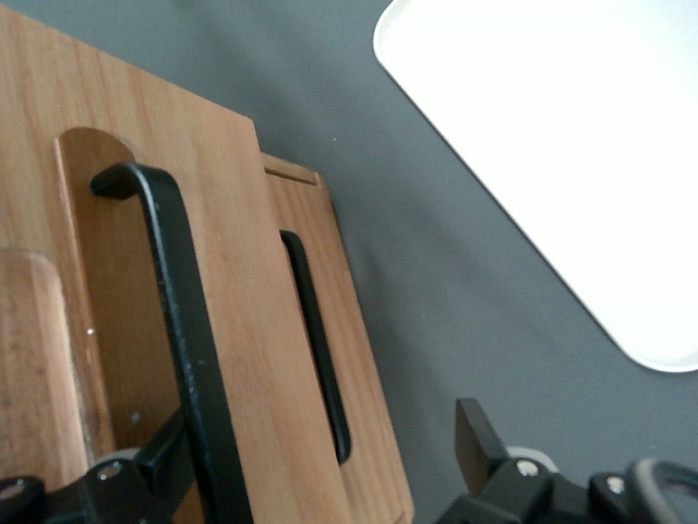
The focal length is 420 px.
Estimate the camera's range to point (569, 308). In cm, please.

33.2 cm.

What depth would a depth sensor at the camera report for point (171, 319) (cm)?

12.4 cm.

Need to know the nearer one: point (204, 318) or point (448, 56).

Point (204, 318).

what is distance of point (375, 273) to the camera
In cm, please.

41.1 cm.

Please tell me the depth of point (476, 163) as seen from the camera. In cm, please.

36.1 cm.

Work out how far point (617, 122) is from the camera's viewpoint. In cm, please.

31.5 cm.

